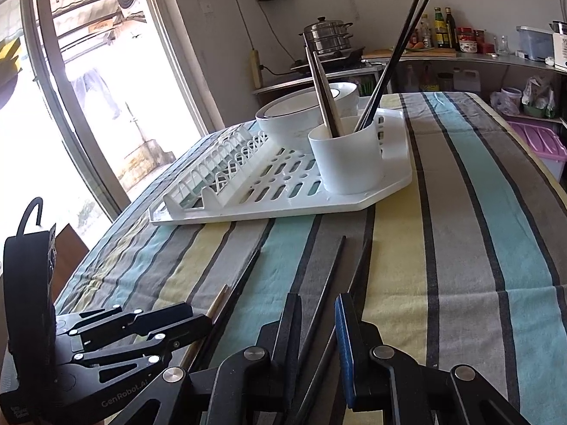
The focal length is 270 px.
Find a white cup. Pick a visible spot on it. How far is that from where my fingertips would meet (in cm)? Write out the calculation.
Where the fingertips would meet: at (317, 308), depth ≈ 12.9 cm
White cup: at (350, 160), depth ≈ 23.6 cm
Forward = object depth - fingertip depth = 23.6 - 12.9 = 10.7 cm
Right of the fingertips ≈ 3.1 cm
Down from the fingertips ≈ -10.5 cm
Total distance = sqrt(forward^2 + right^2 + down^2) = sqrt(10.7^2 + 3.1^2 + (-10.5)^2) = 15.3 cm
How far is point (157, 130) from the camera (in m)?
2.355
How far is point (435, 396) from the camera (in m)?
0.063
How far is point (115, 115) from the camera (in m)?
1.928
